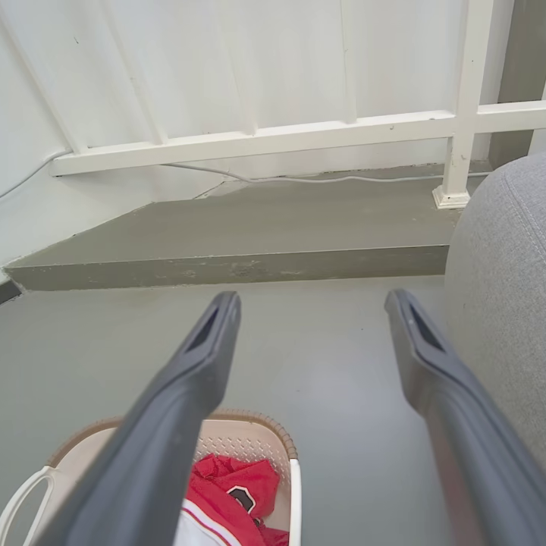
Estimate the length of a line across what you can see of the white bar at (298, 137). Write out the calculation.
Actual size ~ 80.0 cm
Endpoints: (52, 162), (455, 122)
Size in the image = sqrt((455 - 52)**2 + (162 - 122)**2) = 405 px
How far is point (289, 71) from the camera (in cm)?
84.3
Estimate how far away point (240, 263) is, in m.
0.738
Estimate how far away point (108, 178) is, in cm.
87.1
